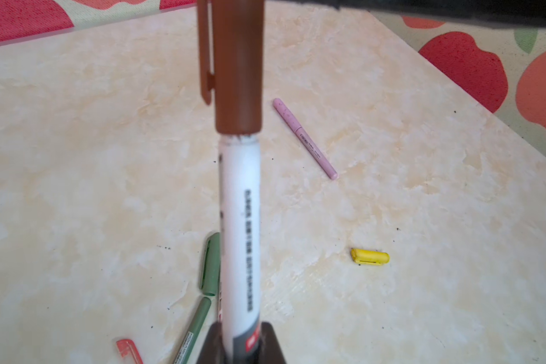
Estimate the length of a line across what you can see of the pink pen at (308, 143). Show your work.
Real size ≈ 13.9 cm
Edge pixels: (273, 99), (336, 178)
Apparent size = √((336 − 273)² + (178 − 99)²) = 101 px
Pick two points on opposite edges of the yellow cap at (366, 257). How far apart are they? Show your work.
Real size ≈ 4.4 cm
Edge pixels: (350, 255), (389, 261)
Apparent size = √((389 − 350)² + (261 − 255)²) = 39 px
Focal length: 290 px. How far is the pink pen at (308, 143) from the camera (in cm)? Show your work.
Distance from the camera = focal length × real size / apparent size = 290 × 13.9 / 101 = 39.9 cm
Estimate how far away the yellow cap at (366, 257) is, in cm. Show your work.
Distance from the camera = focal length × real size / apparent size = 290 × 4.4 / 39 = 32.7 cm
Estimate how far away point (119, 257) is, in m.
0.29
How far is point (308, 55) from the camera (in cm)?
51.6
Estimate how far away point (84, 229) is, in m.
0.30
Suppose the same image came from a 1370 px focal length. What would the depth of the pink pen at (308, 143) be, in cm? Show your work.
Distance from the camera = focal length × real size / apparent size = 1370 × 13.9 / 101 = 188.5 cm
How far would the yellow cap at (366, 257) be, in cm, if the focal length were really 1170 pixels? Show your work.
Distance from the camera = focal length × real size / apparent size = 1170 × 4.4 / 39 = 132.0 cm
